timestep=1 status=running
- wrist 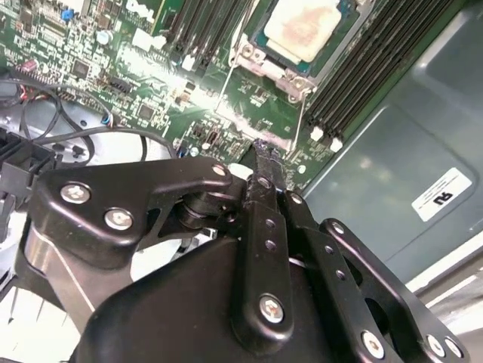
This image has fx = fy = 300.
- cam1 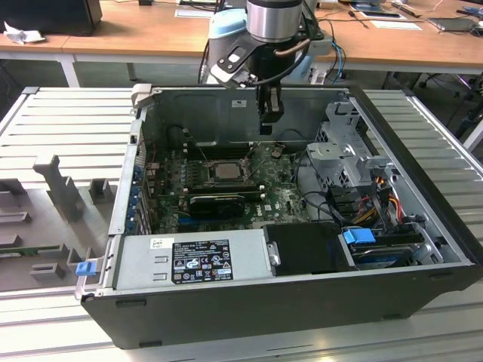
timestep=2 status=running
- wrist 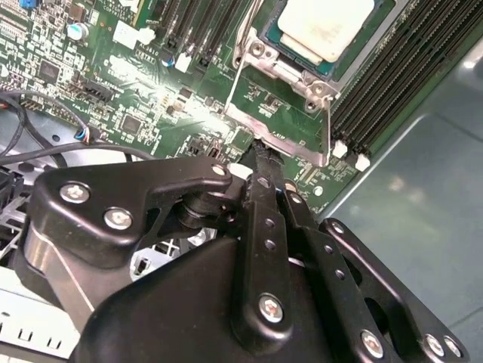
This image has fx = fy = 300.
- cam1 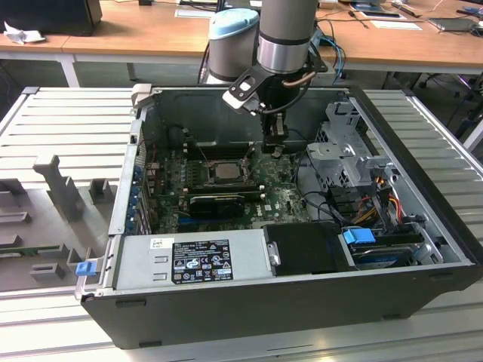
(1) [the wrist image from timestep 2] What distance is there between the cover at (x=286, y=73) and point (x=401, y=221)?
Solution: 11.3 cm
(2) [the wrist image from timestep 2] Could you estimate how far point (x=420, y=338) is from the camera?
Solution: 8.0 cm
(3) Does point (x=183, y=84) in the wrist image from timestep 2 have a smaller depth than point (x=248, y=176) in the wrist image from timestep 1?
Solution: No
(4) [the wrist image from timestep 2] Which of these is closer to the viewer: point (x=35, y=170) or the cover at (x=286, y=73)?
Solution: The cover at (x=286, y=73)
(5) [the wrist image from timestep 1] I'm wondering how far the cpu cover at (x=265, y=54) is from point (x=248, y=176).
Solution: 12.8 cm
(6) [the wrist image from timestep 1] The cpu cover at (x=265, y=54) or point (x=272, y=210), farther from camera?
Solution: The cpu cover at (x=265, y=54)
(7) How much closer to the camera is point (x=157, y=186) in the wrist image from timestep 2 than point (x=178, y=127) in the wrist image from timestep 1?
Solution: 17.4 cm
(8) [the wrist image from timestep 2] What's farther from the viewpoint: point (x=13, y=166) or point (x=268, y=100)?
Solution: Point (x=13, y=166)
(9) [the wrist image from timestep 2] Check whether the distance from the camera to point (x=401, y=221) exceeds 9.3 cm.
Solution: Yes
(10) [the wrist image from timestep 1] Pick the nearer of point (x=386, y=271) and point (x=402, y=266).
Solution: Point (x=386, y=271)
